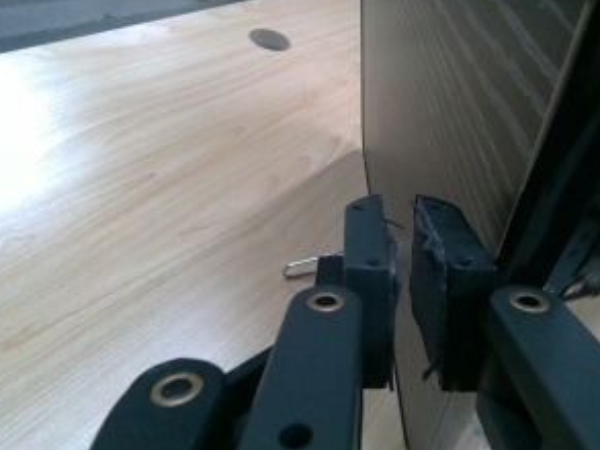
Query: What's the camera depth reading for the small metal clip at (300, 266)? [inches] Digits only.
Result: 13
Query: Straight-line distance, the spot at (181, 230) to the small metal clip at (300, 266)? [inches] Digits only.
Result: 3
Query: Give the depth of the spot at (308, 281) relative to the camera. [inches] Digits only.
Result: 12
